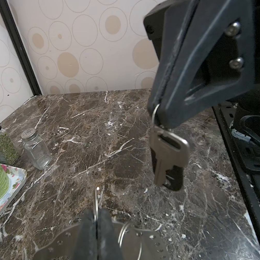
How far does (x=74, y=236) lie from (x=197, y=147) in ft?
0.946

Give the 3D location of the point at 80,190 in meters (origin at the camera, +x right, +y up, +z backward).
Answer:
(-0.099, -0.112, -0.333)

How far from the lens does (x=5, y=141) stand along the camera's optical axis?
37.7cm

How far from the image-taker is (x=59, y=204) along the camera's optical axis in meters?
0.315

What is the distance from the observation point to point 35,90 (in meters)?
0.781

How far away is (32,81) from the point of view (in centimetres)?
75.6

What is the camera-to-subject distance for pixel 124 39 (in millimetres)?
624

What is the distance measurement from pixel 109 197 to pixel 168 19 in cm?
27.9

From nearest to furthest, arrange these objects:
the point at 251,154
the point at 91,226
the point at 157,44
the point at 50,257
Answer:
the point at 91,226 < the point at 157,44 < the point at 50,257 < the point at 251,154

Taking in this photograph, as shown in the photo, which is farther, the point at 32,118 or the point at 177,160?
the point at 32,118

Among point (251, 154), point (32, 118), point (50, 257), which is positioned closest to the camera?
point (50, 257)

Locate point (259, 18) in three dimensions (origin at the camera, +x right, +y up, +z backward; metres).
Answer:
(0.076, 0.064, -0.119)

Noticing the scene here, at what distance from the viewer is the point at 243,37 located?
115mm

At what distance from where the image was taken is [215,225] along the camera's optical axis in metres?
0.283

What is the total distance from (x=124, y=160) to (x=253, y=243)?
0.220m

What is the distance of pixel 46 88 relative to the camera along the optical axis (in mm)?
796

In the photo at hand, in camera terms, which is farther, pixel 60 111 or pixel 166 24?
pixel 60 111

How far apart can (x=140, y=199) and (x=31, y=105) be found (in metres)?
0.587

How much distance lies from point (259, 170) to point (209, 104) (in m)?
0.277

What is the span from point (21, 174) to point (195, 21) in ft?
1.363

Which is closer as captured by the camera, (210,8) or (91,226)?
(91,226)

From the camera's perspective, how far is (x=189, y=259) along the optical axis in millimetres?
251

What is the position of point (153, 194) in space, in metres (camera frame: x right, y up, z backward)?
(0.037, -0.104, -0.323)
